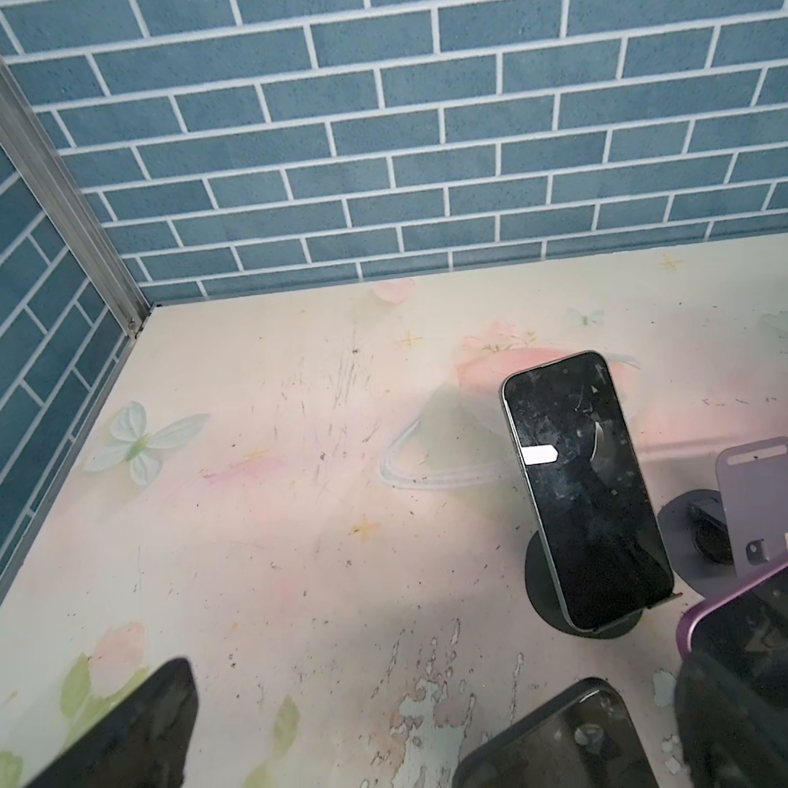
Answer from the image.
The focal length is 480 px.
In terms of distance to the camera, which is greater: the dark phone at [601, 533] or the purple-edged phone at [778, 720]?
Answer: the dark phone
